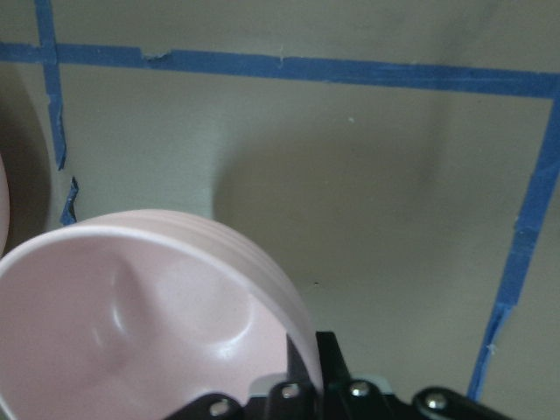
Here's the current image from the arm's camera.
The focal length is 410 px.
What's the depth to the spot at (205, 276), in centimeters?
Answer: about 18.7 cm
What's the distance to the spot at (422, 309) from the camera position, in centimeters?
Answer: about 20.7 cm
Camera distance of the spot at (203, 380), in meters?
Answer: about 0.191 m
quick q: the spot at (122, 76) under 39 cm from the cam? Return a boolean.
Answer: true
